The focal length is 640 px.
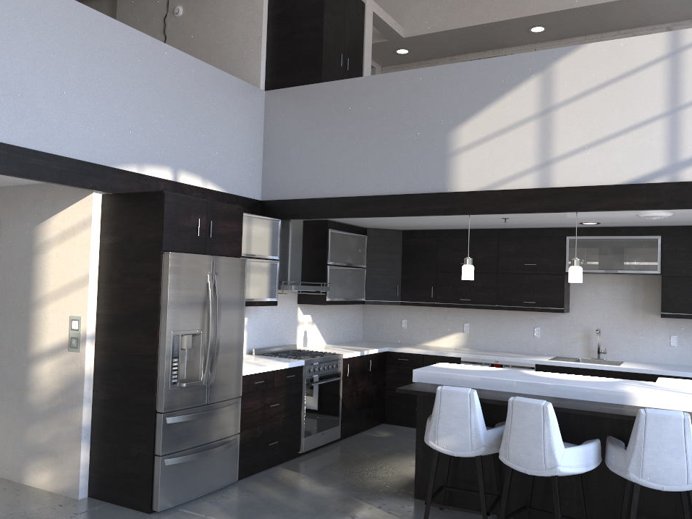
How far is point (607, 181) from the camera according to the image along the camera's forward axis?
4832 millimetres

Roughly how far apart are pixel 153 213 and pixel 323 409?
8.96 ft

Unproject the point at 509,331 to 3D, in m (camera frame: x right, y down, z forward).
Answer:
(1.89, 0.83, 7.43)

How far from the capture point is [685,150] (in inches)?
181

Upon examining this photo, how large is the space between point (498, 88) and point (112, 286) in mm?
3391

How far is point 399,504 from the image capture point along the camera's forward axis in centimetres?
468

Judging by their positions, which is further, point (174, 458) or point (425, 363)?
point (425, 363)

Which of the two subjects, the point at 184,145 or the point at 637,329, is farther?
the point at 637,329

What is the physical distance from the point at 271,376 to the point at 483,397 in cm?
194

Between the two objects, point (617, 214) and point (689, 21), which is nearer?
point (617, 214)

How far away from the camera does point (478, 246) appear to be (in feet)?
24.0

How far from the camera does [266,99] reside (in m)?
6.39

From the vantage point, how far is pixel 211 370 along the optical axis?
4.69 metres

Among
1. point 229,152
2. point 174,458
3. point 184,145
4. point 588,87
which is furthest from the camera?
point 229,152

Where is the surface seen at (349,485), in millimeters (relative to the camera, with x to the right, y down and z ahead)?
(26, 1790, 5077)

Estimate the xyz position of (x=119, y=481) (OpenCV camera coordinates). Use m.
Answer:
(-1.58, 1.55, 4.44)

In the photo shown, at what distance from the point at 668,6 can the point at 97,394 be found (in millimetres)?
6657

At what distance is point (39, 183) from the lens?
16.1 ft

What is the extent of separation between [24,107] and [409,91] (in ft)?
10.1

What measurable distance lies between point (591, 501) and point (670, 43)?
3.27 meters

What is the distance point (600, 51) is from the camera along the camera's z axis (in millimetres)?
4905

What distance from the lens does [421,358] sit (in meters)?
7.22

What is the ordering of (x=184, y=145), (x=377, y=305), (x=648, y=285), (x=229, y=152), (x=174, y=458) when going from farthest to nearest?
1. (x=377, y=305)
2. (x=648, y=285)
3. (x=229, y=152)
4. (x=184, y=145)
5. (x=174, y=458)
